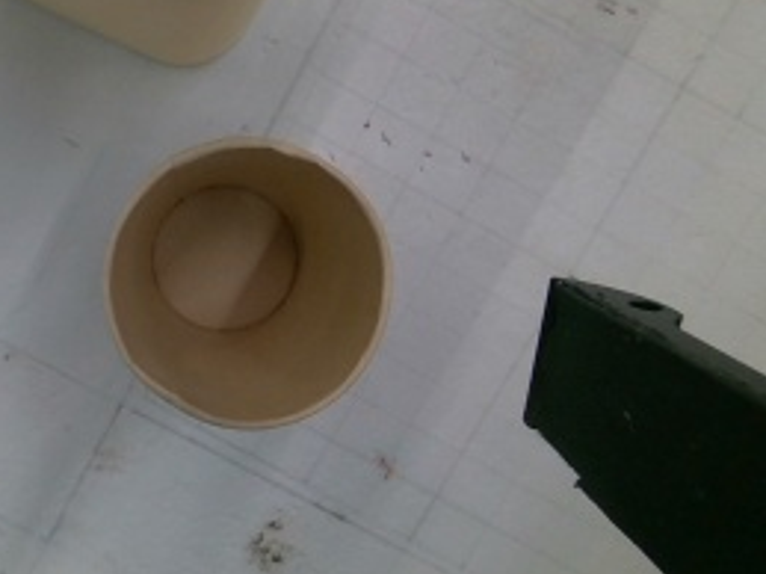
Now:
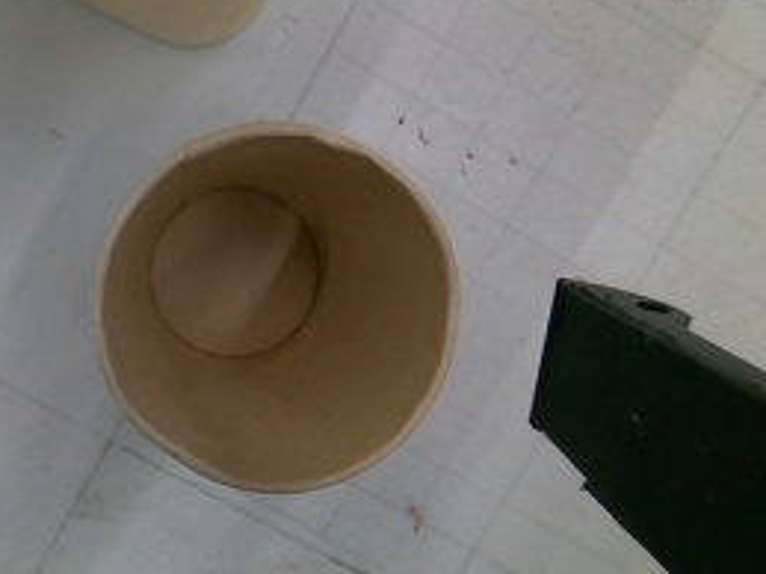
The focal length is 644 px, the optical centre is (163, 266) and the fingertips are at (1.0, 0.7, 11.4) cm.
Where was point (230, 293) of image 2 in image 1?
[221, 276]
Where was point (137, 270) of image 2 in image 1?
[141, 258]
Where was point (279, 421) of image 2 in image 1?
[257, 379]
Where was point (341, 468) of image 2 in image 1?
[300, 410]
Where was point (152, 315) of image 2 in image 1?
[155, 295]
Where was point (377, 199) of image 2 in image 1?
[331, 197]
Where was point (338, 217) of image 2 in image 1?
[307, 211]
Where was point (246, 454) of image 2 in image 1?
[227, 401]
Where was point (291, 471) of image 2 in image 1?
[261, 413]
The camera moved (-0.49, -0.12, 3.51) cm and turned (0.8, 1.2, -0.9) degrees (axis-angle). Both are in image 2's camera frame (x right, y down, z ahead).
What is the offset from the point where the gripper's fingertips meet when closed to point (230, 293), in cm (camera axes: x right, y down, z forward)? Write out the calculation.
In image 1: (221, 276)
Lens distortion: small
With the camera's turn undone = (221, 276) rotated by (-0.8, -1.2, 0.9) degrees = (207, 286)
Shift in x = 207 - 230 = -23 px
Pixels from centre = 207 - 163 = 44 px
Depth = (focal length · move right - pixels from centre · move ahead) / shift = (644 · (-0.49) - 44 · 3.51) / (-23) = (-315.56 - 154.44) / (-23) = -470 / (-23) = 20.4 cm
Right of the camera = (x - centre x) · depth / focal length = (230 - 163) · 20.4 / 644 = 2.1 cm
Down from the camera = (y - centre y) · depth / focal length = (293 - 266) · 20.4 / 644 = 0.9 cm
Offset = (right, down, depth) - fingertips = (2.1, 0.9, 20.4) - (1.0, 0.7, 11.4) = (1.1, 0.2, 9.0) cm
Between the fingers? no
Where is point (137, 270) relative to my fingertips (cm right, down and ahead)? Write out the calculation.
In image 1: (141, 258)
Lens distortion: small, but the parallax is too slight for a reliable depth
Depth by eye ≈ 17.6 cm
Right of the camera = (x - centre x) · depth / focal length = (137 - 163) · 17.6 / 644 = -0.7 cm
Down from the camera = (y - centre y) · depth / focal length = (270 - 266) · 17.6 / 644 = 0.1 cm
Offset = (right, down, depth) - fingertips = (-0.7, 0.1, 17.6) - (1.0, 0.7, 11.4) = (-1.7, -0.6, 6.2) cm
Between the fingers? no
